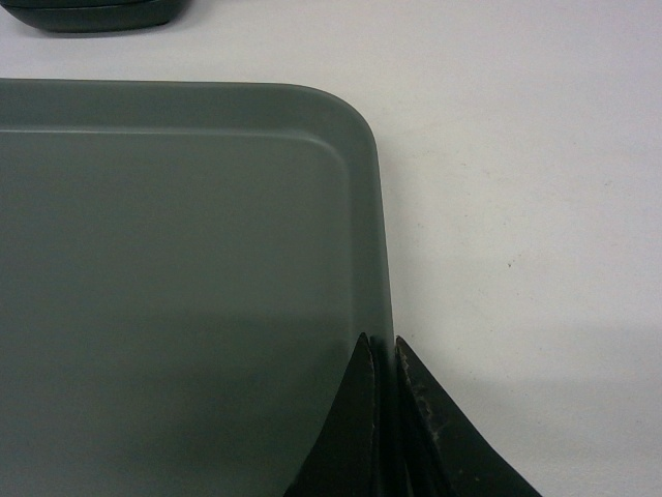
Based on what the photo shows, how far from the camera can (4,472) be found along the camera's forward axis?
0.089m

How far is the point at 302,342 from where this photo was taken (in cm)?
11.0

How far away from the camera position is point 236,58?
0.207 m

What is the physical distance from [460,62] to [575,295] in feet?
0.428

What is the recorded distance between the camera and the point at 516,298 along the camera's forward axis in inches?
4.87

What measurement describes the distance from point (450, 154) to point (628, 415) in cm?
10.3

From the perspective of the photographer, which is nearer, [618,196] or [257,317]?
[257,317]

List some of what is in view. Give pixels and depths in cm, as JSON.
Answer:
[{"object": "tray", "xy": [177, 269], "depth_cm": 12.3}]

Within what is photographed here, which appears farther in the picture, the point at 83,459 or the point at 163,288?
the point at 163,288

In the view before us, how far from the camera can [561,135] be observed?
169 millimetres

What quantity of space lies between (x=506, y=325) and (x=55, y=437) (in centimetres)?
11.8

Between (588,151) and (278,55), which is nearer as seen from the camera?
(588,151)

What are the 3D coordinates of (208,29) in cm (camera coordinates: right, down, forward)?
(-7.0, -12.0, 21.7)

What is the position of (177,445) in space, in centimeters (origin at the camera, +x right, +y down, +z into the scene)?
(-3.7, 4.4, 9.4)

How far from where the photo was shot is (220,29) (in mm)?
217

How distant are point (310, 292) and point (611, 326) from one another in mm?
87

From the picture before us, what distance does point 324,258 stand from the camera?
0.411ft

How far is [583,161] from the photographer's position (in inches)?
6.29
